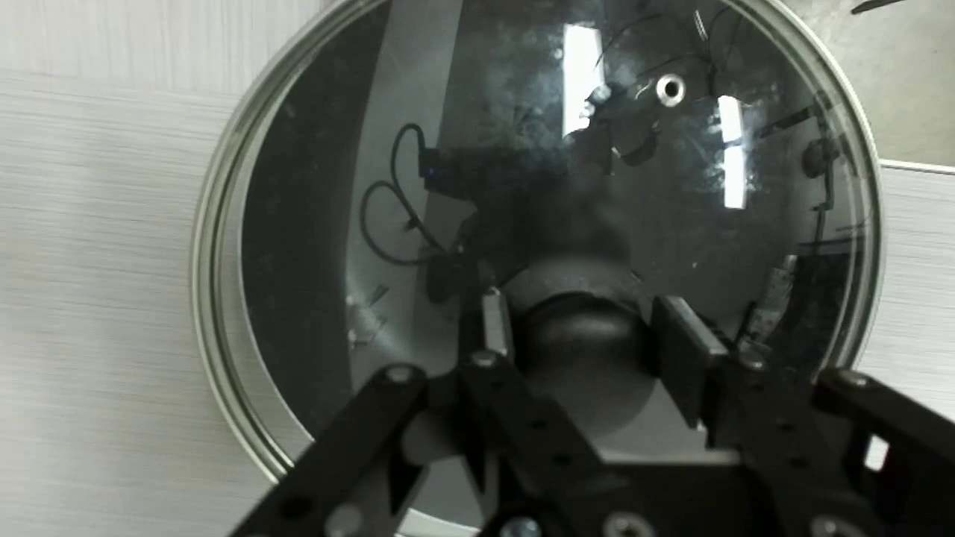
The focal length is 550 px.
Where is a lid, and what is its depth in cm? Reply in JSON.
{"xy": [542, 148], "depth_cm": 19.6}
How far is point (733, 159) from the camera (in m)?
0.20
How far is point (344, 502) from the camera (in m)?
0.08
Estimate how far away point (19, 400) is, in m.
0.37
